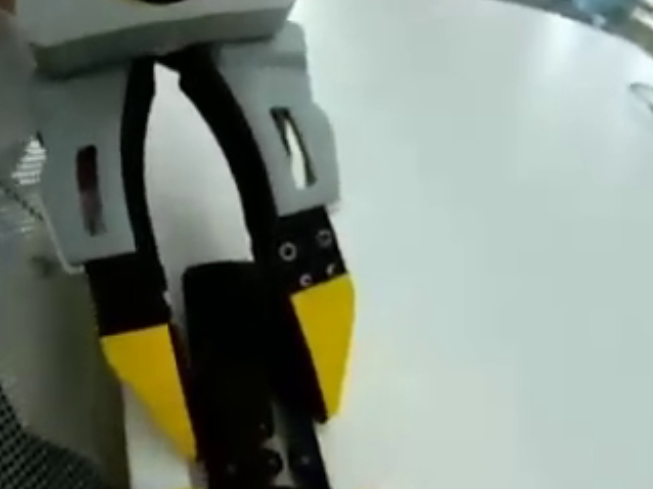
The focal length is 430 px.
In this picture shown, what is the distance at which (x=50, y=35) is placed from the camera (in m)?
0.084

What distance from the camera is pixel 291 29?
12.8cm

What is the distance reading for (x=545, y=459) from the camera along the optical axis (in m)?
0.141

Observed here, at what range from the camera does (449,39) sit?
464 millimetres

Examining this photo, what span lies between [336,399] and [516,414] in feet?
0.262

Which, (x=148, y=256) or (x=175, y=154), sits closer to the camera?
(x=148, y=256)

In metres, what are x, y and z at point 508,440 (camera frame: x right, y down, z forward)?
(0.073, 0.074, 0.146)

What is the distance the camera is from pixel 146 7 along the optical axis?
0.090 m

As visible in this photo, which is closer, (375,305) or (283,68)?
(283,68)

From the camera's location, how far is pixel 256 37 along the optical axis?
12.3cm

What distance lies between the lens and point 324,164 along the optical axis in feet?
0.425

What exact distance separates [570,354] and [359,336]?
103 mm

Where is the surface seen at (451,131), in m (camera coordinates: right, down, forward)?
(0.091, -0.082, 0.298)

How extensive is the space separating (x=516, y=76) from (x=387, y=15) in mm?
195

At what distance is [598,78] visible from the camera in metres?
0.492

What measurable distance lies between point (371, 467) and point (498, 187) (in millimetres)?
190

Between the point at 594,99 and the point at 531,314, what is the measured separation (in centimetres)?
38.0

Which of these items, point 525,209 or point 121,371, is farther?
point 525,209

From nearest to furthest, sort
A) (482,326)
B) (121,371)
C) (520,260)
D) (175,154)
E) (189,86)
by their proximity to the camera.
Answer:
(121,371)
(189,86)
(482,326)
(520,260)
(175,154)

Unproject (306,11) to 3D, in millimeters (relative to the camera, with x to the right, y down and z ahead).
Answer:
(-17, -291, 484)

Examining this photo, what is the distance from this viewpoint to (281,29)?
12.6cm

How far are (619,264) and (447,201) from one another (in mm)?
120

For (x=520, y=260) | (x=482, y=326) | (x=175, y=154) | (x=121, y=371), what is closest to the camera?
(x=121, y=371)
